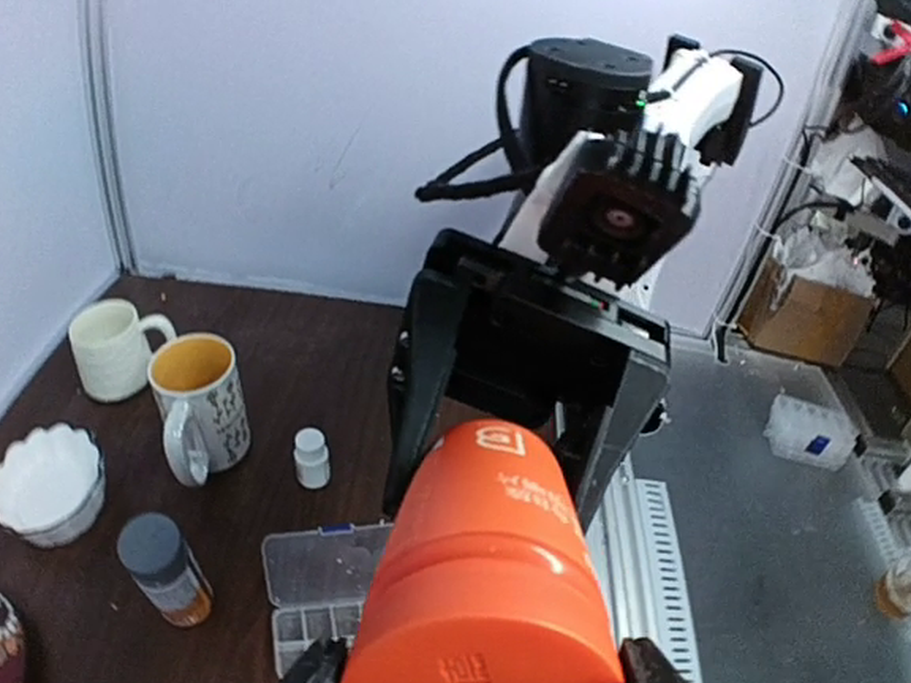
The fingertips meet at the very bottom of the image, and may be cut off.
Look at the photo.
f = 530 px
The planar move that aligns the end effector with the orange bottle at (484,655) is 0.0 cm to the right and 1.9 cm up.
